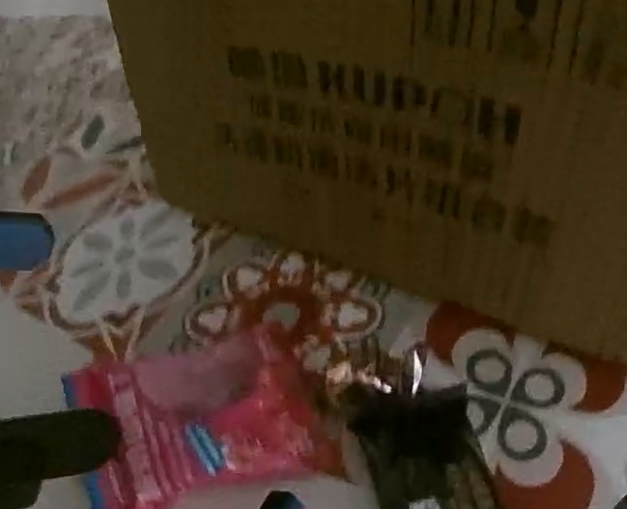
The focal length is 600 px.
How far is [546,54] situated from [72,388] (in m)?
0.173

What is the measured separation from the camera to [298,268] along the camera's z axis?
0.816ft

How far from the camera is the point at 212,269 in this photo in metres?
0.256

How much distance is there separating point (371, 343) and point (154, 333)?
0.088 metres

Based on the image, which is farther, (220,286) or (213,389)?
(220,286)

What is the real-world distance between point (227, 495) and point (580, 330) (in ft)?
0.428

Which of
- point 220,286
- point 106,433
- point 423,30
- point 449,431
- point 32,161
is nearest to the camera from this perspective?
point 106,433

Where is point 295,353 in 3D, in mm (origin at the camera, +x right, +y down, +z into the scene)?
(-7, 36, 217)

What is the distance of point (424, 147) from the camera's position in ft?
0.571

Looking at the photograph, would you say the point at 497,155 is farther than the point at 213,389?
No

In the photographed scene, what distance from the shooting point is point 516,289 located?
0.630 feet

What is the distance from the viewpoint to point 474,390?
0.195 m

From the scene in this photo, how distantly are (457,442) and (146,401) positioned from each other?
0.323 feet

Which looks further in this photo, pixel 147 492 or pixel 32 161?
pixel 32 161

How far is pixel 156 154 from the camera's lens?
0.866 ft

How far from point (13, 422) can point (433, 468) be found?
0.387 ft

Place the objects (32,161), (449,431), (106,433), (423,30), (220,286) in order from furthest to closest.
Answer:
(32,161) > (220,286) > (449,431) > (423,30) > (106,433)

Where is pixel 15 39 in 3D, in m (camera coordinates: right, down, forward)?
(-0.336, -0.239, 0.566)

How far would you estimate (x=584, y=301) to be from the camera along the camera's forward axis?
177 millimetres

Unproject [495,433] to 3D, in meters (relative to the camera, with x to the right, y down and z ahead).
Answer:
(0.059, 0.058, 0.182)

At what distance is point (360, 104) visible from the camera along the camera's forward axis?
17.7cm

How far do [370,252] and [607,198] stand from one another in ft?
0.318

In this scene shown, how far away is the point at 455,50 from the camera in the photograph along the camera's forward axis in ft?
0.480
